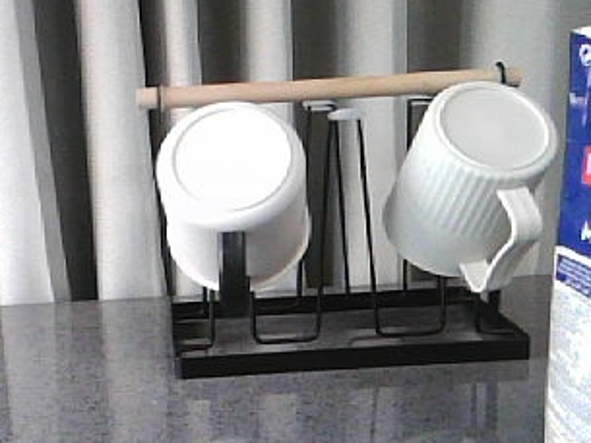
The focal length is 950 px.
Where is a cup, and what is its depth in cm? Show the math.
Location: (464, 219)
Edge pixels: (439, 274), (517, 91)
Apparent span = sqrt((517 - 439)**2 + (274 - 91)**2) = 199 px
Real span ~ 11.8 cm
Depth = focal length * real span / apparent span = 950 * 11.8 / 199 = 56.3 cm
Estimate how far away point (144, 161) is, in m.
0.750
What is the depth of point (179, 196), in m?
0.539
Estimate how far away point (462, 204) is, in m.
0.545
